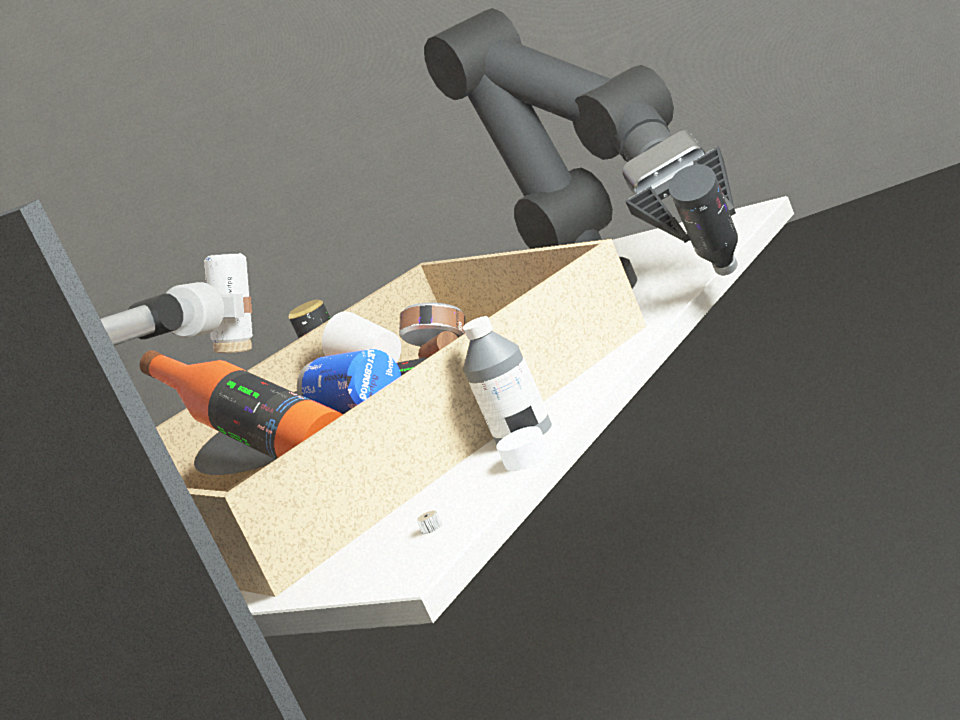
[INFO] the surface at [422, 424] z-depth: 173 cm.
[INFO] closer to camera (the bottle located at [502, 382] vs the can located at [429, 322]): The bottle.
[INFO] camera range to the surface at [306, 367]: 184 cm.
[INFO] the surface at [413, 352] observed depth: 220 cm.
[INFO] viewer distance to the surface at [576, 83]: 202 cm.
